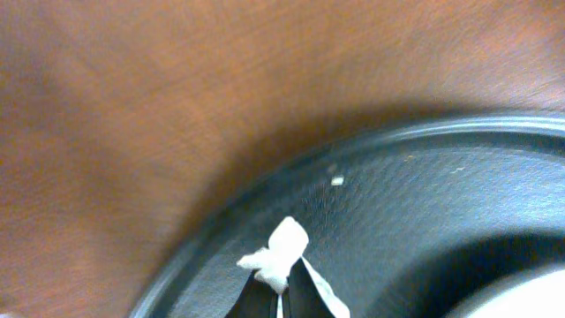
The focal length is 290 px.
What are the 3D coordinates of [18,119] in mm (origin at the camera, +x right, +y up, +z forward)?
(-132, 20, 141)

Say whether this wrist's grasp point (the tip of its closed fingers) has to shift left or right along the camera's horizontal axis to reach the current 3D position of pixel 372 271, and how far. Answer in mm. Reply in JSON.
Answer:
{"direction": "right", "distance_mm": 43}

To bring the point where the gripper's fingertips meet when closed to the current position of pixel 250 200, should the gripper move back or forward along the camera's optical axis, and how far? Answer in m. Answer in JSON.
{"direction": "forward", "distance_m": 0.035}

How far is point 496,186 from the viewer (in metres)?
0.124

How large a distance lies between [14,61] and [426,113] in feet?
0.648

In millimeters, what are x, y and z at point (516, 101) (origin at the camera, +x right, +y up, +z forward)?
(103, 26, 125)

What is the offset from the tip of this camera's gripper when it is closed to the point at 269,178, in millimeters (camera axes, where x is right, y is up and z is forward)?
(-5, 25, 35)

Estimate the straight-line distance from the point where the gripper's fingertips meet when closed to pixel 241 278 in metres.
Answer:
0.047

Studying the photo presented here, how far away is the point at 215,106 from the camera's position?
13.5 cm

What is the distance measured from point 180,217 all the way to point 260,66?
0.081 meters

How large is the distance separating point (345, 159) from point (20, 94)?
161mm

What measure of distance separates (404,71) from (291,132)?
0.188 ft

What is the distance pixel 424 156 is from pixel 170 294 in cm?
13.1

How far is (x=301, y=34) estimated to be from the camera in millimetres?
130

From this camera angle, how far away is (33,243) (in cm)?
14.6

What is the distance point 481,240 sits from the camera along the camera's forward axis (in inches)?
5.10

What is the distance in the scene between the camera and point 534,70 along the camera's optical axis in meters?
0.124

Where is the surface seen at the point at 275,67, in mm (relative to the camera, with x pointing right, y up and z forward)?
(-4, 42, 132)

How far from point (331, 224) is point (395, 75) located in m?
0.073

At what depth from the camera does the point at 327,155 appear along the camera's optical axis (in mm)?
126

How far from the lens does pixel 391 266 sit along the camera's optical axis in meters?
0.133

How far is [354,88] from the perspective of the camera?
13.0cm
